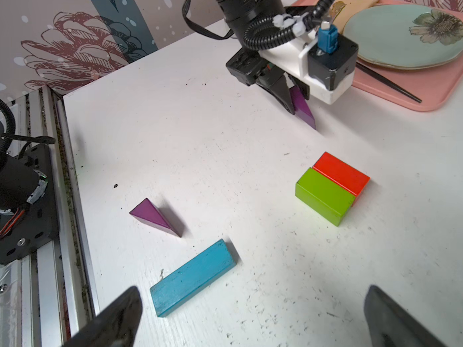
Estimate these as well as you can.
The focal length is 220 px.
1. Range to the plate @ 406,37?
A. 41.2 centimeters
B. 10.5 centimeters
C. 20.8 centimeters
A. 41.2 centimeters
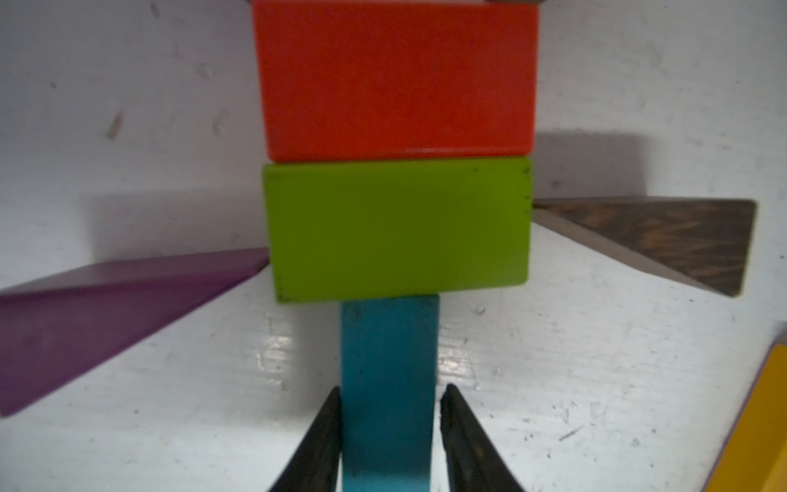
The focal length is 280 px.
2. Range to the green block @ 381,228?
A. 11.9 centimeters
B. 3.2 centimeters
C. 6.2 centimeters
D. 1.7 centimeters
C. 6.2 centimeters
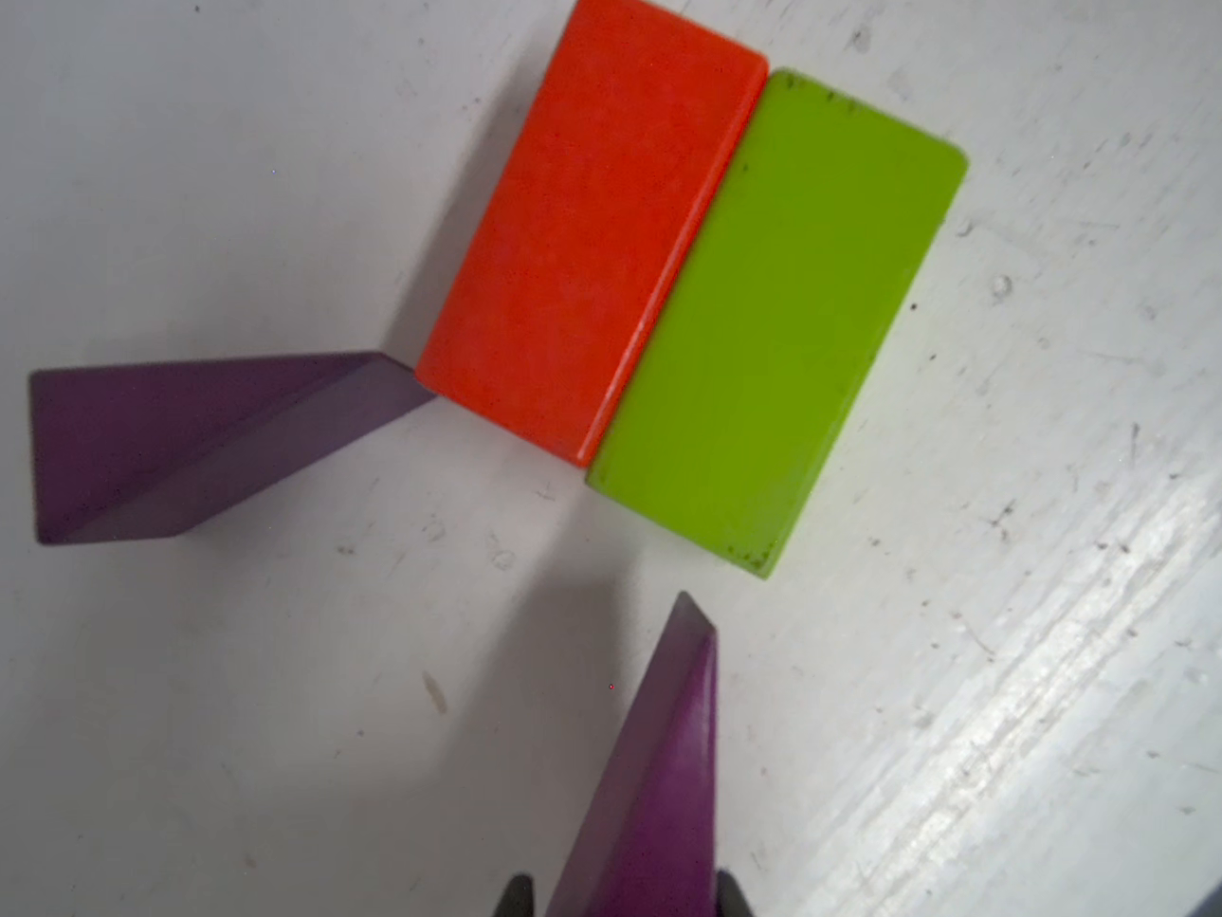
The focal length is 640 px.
3. Range to the green wooden cuboid @ 840,184?
A. 42.0 centimeters
B. 4.0 centimeters
C. 19.1 centimeters
D. 8.7 centimeters
D. 8.7 centimeters
